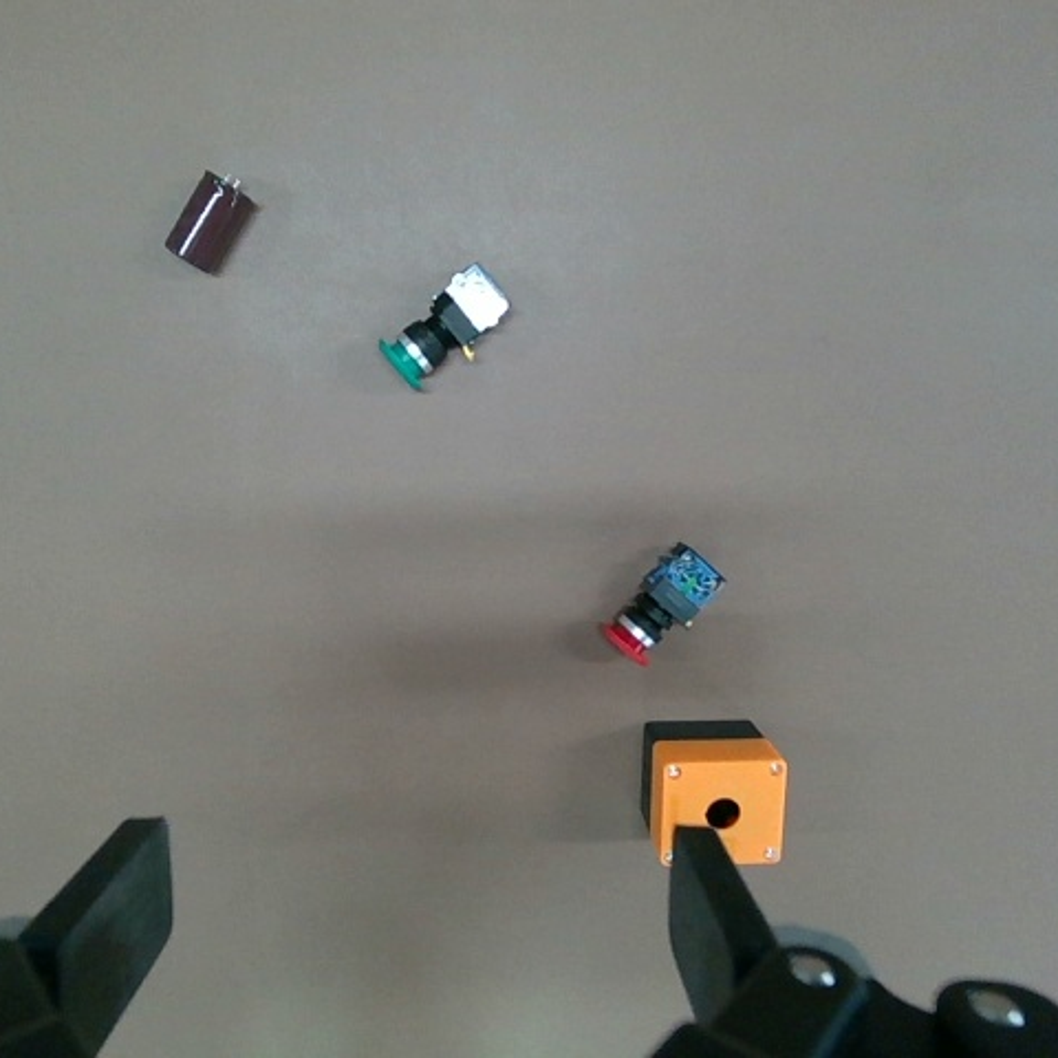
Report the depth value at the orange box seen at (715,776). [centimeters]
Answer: Depth: 52.6 centimeters.
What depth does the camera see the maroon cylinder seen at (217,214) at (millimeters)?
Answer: 491 millimeters.
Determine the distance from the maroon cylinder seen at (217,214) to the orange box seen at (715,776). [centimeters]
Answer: Estimated: 44.9 centimeters.
